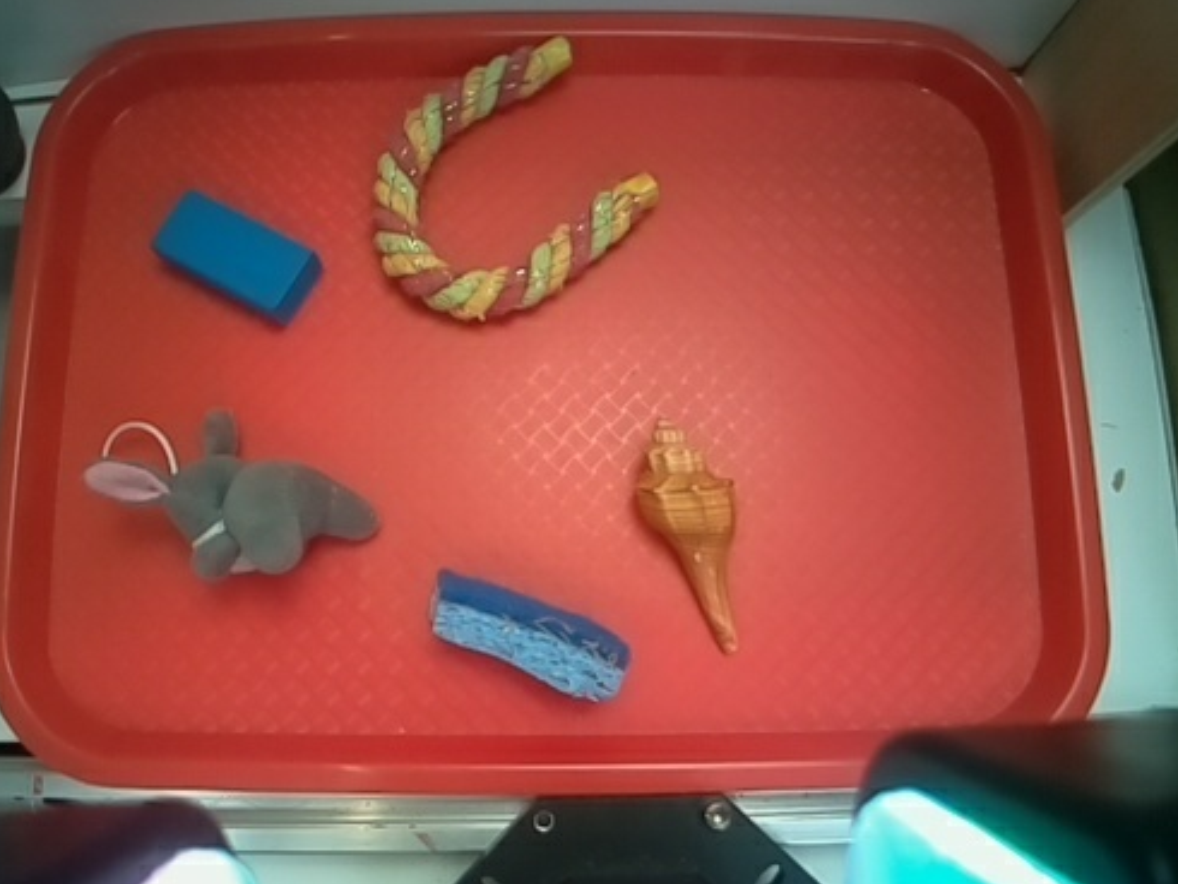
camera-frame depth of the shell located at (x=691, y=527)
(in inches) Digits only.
11
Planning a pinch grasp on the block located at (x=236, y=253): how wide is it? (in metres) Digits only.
0.03
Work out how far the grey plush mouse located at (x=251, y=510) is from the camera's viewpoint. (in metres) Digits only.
0.26
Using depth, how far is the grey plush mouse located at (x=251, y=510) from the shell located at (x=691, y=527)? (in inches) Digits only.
6
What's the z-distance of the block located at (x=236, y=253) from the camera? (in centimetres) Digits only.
30
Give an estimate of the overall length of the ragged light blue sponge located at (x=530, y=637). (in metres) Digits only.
0.07
